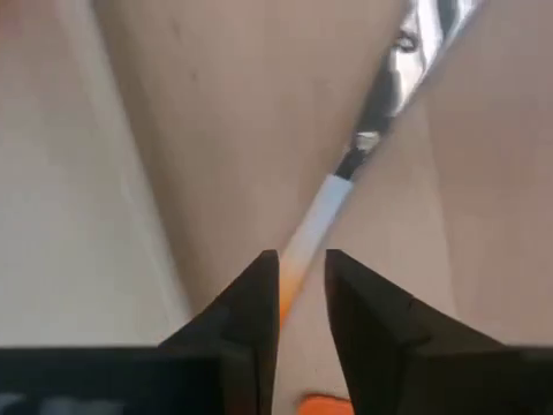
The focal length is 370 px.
In camera coordinates, the spot at (370, 60) has a depth of 12 centimetres.
Looking through the camera, the spot at (471, 310) is about 14 centimetres away.
Measured point to point, the spot at (189, 294) and the spot at (331, 210) are 7 centimetres apart.
